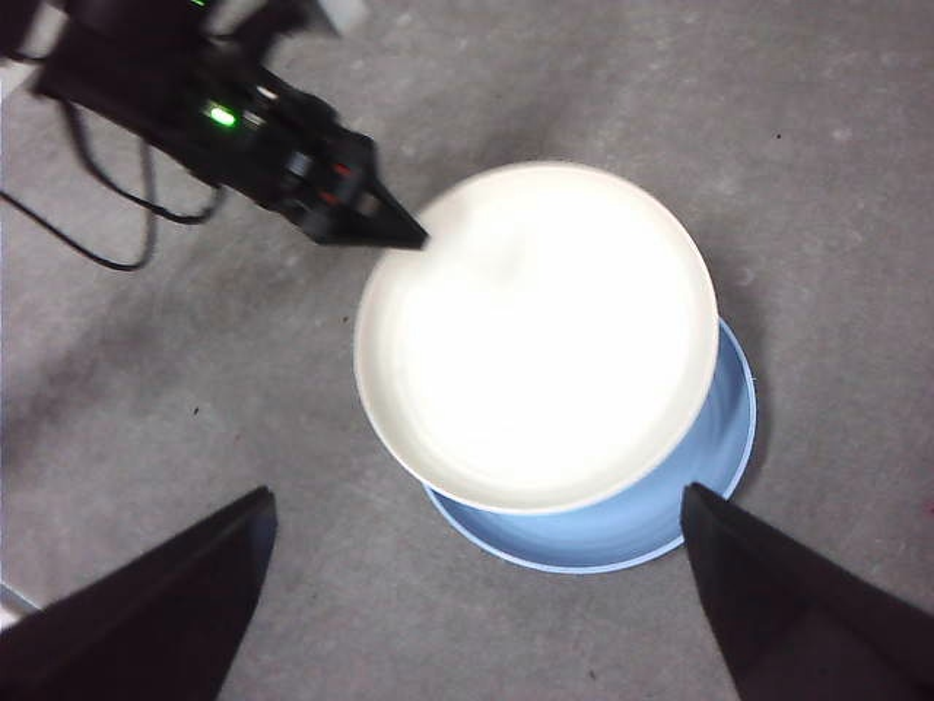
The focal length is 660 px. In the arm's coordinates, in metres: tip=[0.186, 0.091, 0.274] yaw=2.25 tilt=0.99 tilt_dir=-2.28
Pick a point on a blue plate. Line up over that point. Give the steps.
Blue plate: at (613, 532)
Spot straight below the gripper: (612, 688)
Gap right in the image ≈ 0.010 m
Gap up in the image ≈ 0.074 m
Image right, in the arm's axes = (cos(yaw), sin(yaw)) = (cos(2.25), sin(2.25)) = (-0.628, 0.778)
Image up, in the arm's axes = (-sin(yaw), cos(yaw)) = (-0.778, -0.628)
Move = gap right × image right + gap up × image up = 0.010 × (-0.628, 0.778) + 0.074 × (-0.778, -0.628) = (-0.064, -0.039) m
Target = tip + move = (0.186, 0.091) + (-0.064, -0.039) = (0.122, 0.052) m
Distance to move = √((-0.064)² + (-0.039)²) = 0.075 m
Lined up already (within 0.02 m)? 0.075 ≥ 0.02, so no
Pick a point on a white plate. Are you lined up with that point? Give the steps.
White plate: at (531, 332)
Spot straight below the gripper: (612, 688)
Gap right in the image ≈ -0.022 m
Gap up in the image ≈ 0.183 m
Image right, in the arm's axes = (cos(yaw), sin(yaw)) = (cos(2.25), sin(2.25)) = (-0.628, 0.778)
Image up, in the arm's axes = (-sin(yaw), cos(yaw)) = (-0.778, -0.628)
Move = gap right × image right + gap up × image up = -0.022 × (-0.628, 0.778) + 0.183 × (-0.778, -0.628) = (-0.129, -0.132) m
Target = tip + move = (0.186, 0.091) + (-0.129, -0.132) = (0.057, -0.041) m
Distance to move = √((-0.129)² + (-0.132)²) = 0.185 m
Lined up (within 0.02 m)? 0.185 ≥ 0.02, so no
